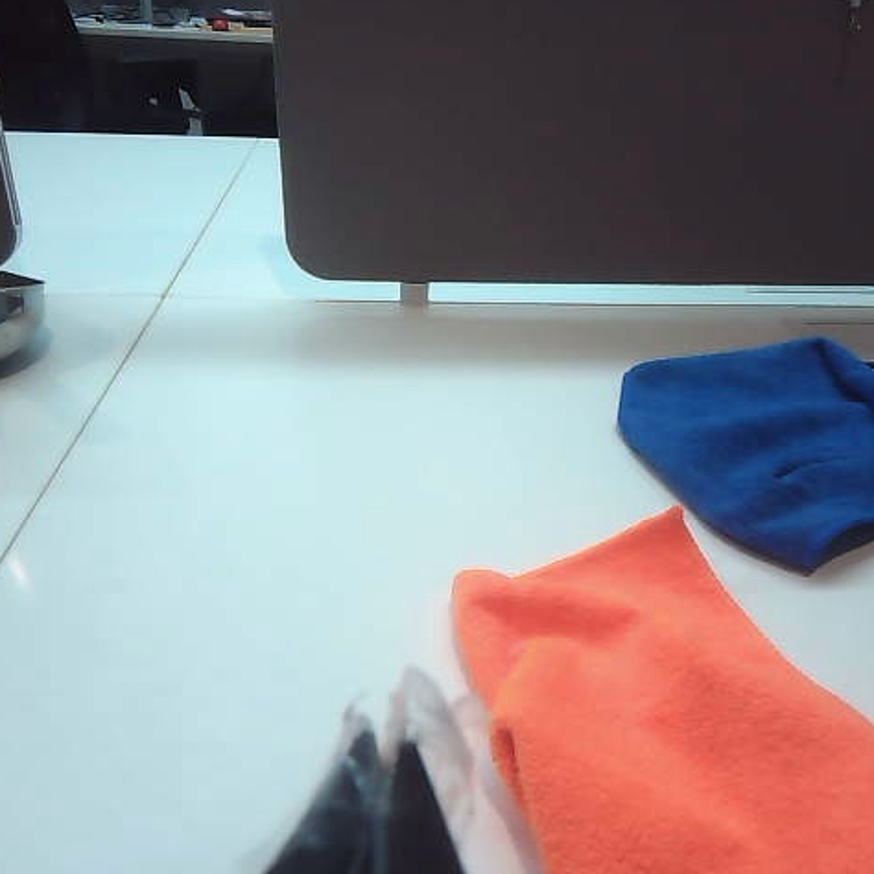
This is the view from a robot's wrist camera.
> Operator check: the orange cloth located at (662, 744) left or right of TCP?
Right for the orange cloth located at (662, 744).
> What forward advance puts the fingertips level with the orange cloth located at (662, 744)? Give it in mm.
Something like 131 mm.
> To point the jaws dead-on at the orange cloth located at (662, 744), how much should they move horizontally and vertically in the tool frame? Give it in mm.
Shift 74 mm right and 147 mm down.
